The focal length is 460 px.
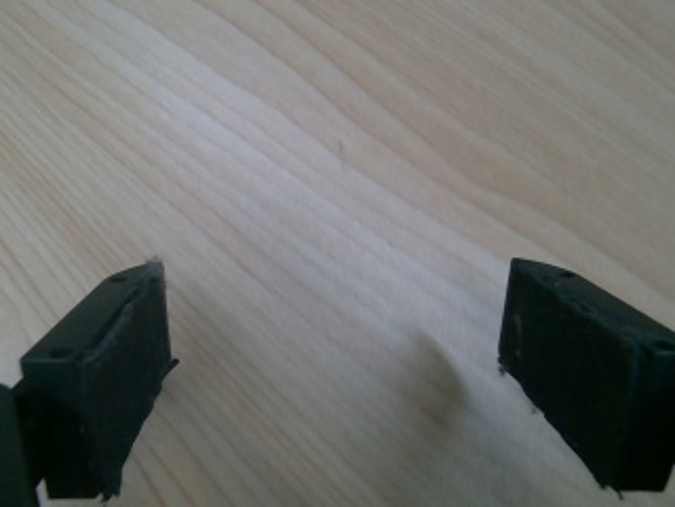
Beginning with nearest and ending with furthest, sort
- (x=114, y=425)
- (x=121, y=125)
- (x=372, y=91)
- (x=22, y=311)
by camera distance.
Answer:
(x=114, y=425) → (x=22, y=311) → (x=121, y=125) → (x=372, y=91)

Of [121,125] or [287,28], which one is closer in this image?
[121,125]

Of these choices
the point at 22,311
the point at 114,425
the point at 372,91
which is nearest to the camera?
the point at 114,425

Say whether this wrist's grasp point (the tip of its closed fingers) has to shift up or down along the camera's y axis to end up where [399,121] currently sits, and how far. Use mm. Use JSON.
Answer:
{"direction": "up", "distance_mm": 48}

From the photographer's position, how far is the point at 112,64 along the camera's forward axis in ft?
0.448

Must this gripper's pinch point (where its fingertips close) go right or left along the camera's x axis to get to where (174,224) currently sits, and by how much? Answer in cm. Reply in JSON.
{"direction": "left", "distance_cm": 4.2}

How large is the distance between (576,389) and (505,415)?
44 millimetres

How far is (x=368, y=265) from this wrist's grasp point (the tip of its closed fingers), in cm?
1.6

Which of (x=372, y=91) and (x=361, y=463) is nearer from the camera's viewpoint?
(x=361, y=463)

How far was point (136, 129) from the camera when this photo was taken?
0.422 ft

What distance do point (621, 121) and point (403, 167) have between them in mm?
83

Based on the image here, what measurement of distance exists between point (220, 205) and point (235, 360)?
0.139 ft

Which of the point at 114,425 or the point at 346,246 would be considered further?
the point at 346,246

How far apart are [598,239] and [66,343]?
0.142m

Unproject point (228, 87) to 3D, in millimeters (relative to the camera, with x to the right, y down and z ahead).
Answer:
(-34, -52, 141)

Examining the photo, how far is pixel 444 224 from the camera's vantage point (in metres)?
0.135

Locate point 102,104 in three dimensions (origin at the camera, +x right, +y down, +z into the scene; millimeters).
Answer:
(-70, -44, 130)

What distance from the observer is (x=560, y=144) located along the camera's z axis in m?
0.155

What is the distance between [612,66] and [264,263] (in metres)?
0.150

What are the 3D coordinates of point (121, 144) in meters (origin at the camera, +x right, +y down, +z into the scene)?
(-0.062, -0.031, 0.126)

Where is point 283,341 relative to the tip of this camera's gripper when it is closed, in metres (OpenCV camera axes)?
(-0.012, 0.015, 0.000)

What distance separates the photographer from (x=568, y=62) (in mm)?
173

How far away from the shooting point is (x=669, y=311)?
137 millimetres

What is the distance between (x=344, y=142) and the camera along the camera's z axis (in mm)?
140

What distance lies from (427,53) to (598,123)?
0.204ft

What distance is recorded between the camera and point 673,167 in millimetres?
160

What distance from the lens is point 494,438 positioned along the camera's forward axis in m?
0.113
